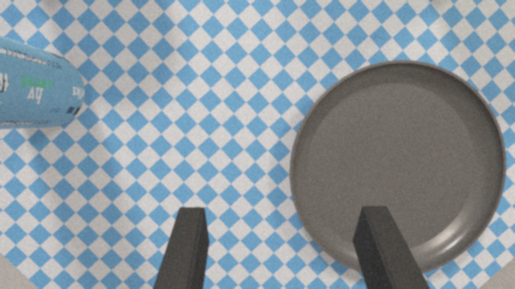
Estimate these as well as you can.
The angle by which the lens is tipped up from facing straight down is 5 deg.
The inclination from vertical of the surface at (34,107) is 0 deg.
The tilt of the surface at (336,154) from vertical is 90 deg.
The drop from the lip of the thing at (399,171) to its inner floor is 12 mm.
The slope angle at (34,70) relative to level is 90 deg.
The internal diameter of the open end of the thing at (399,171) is 155 mm.
